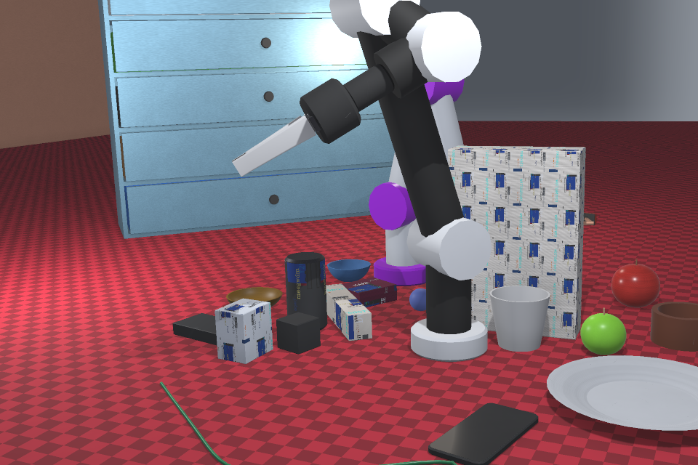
Of the pair the ball seen at (x=418, y=299) and the point at (x=229, y=349), the one farther out is the ball seen at (x=418, y=299).
Seen from the camera, of the box seen at (x=243, y=330) and the bowl seen at (x=349, y=269) the further one is the bowl.
The camera sees the point at (x=390, y=83) at a depth of 3.4 feet.
The point at (x=692, y=309) has a depth from the camera of 4.1 feet.
From the viewpoint of this photo, the point at (x=266, y=294) is 4.9 feet away.
The point at (x=370, y=304) and the point at (x=266, y=294) sit about 0.7 feet from each other.
The depth at the point at (x=370, y=304) is 4.7 feet.
The box seen at (x=243, y=330) and the bowl seen at (x=349, y=269) are 1.5 feet apart.
